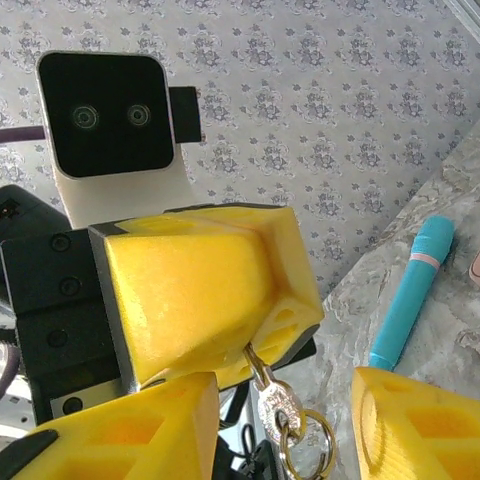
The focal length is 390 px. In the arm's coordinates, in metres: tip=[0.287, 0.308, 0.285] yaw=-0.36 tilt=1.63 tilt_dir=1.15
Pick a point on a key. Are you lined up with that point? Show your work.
Key: pixel (279, 406)
Spot straight below the gripper: (285, 388)
Gap right in the picture ≈ 0.000 m
Gap up in the picture ≈ -0.009 m
Picture right, in the arm's axes = (cos(yaw), sin(yaw)) = (cos(-0.36), sin(-0.36)) = (0.936, -0.352)
Picture up, in the arm's axes = (-sin(yaw), cos(yaw)) = (0.352, 0.936)
Move = gap right · picture right + gap up · picture up = 0.000 · (0.936, -0.352) + (-0.009) · (0.352, 0.936) = (-0.003, -0.008) m
Goal = tip + move = (0.287, 0.308) + (-0.003, -0.008) = (0.284, 0.300) m
Distance to move = √((-0.003)² + (-0.008)²) = 0.009 m
Lined up (within 0.02 m)? 0.009 < 0.02, so yes
